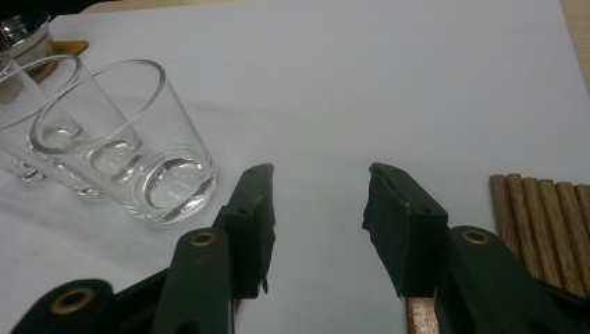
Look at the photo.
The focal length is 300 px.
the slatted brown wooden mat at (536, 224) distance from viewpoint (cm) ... 15
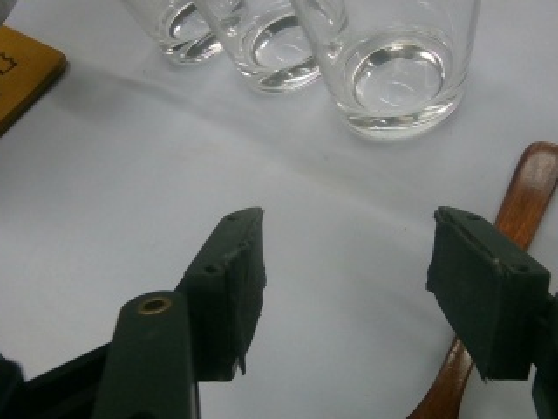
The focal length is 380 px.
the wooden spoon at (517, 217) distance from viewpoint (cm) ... 13
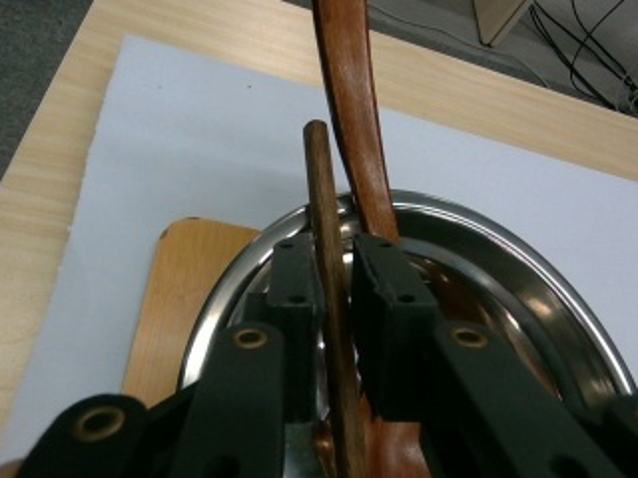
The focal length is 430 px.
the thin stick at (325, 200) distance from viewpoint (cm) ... 10
